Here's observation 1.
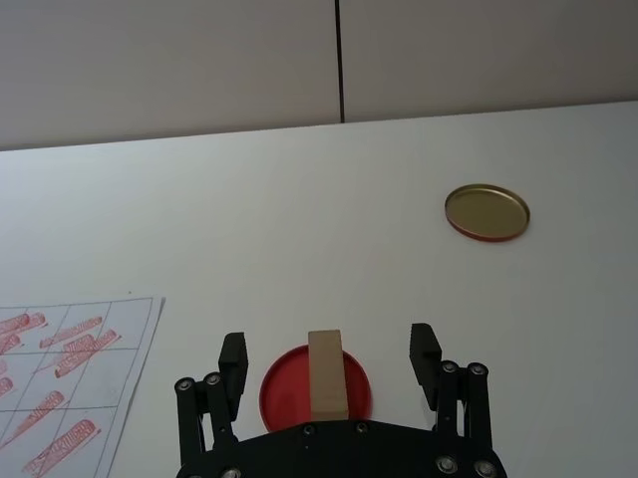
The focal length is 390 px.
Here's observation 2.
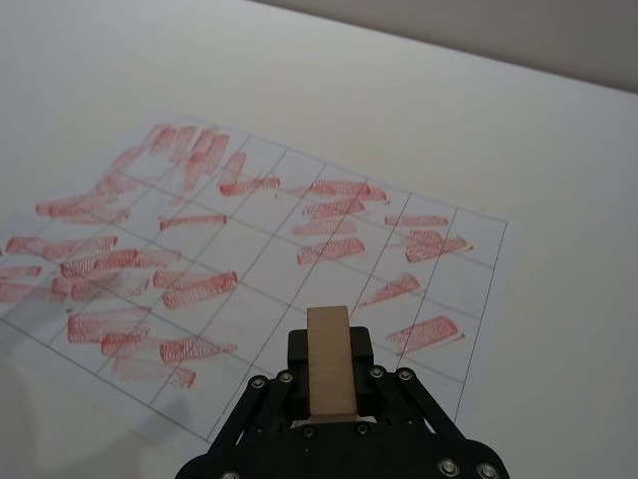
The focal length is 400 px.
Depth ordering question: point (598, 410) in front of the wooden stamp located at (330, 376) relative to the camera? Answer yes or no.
No
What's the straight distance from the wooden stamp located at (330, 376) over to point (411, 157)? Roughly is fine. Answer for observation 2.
Measured in 3D, the distance from the wooden stamp located at (330, 376) to point (411, 157) is 0.20 m.
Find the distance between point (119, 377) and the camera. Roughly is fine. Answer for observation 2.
The photo places point (119, 377) at a depth of 0.22 m.
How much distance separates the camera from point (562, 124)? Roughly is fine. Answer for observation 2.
The camera is separated from point (562, 124) by 0.33 m.
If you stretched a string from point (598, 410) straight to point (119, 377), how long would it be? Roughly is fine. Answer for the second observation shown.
Straight-line distance, point (598, 410) to point (119, 377): 0.26 m.
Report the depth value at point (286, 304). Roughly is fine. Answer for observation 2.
The camera sees point (286, 304) at a depth of 0.24 m.
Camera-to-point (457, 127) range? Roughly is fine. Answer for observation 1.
In camera coordinates, point (457, 127) has a depth of 0.40 m.
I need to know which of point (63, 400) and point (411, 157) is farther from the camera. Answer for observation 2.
Looking at point (63, 400) and point (411, 157), the one further back is point (411, 157).
